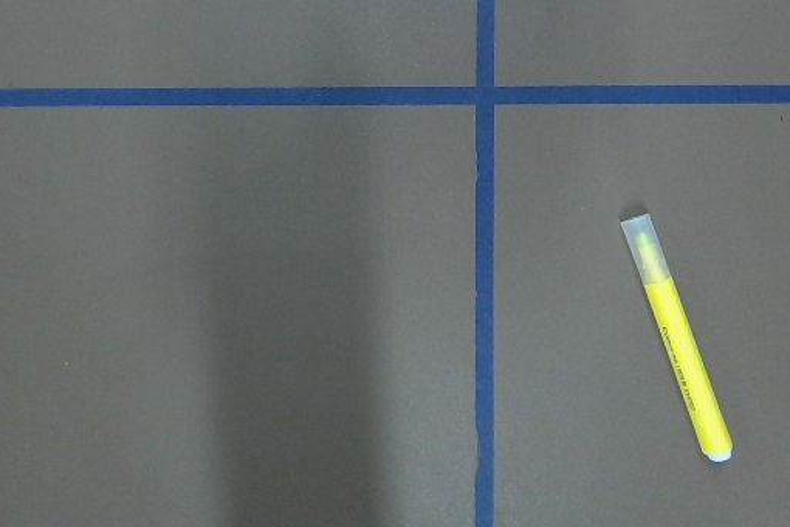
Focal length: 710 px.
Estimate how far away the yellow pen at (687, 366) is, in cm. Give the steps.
True size ≈ 13.5 cm
Edge pixels: (634, 218), (722, 461)
Apparent size = √((722 − 634)² + (461 − 218)²) = 258 px
Distance from the camera = focal length × true size / apparent size = 710 × 13.5 / 258 = 37.2 cm
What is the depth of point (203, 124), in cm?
40.0
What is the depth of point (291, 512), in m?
0.392
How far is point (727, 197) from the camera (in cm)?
38.7
